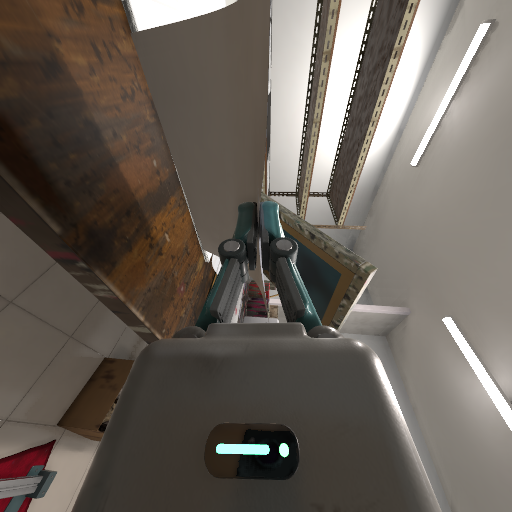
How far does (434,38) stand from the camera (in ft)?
7.04

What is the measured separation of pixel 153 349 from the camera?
5.5cm

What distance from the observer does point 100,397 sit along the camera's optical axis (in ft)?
3.10

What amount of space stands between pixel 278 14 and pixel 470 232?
3019 millimetres

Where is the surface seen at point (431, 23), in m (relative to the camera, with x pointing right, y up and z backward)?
(1.893, 2.507, -2.078)

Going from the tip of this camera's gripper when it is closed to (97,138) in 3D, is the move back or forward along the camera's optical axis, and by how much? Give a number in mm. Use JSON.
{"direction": "forward", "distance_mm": 36}

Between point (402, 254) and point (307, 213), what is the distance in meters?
1.76

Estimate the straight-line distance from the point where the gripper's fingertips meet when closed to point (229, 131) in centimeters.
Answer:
7.0

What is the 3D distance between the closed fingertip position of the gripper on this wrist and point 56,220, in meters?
0.15

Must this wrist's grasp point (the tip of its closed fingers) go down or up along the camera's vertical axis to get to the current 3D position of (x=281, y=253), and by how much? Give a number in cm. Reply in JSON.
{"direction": "down", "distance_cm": 1.9}

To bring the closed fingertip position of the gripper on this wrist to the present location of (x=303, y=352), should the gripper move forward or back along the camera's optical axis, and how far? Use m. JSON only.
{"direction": "back", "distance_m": 0.083}

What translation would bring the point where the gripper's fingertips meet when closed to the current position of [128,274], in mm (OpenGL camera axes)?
(-144, -41, -79)

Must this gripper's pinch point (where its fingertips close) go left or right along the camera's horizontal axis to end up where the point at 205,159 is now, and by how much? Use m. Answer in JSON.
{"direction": "left", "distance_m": 0.046}

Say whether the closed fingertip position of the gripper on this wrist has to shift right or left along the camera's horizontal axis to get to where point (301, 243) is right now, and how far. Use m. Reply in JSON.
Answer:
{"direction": "right", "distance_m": 0.168}

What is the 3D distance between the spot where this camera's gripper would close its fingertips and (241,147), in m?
0.06

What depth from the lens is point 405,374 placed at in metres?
2.51

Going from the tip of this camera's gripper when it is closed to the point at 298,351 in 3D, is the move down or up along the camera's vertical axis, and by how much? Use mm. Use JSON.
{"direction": "down", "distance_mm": 46}

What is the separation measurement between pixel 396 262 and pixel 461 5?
2.75m

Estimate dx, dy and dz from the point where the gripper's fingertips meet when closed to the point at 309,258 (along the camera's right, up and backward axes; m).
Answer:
(0.197, -0.029, -0.580)

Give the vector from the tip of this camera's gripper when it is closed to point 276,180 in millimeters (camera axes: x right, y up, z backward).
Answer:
(365, 1331, -3313)
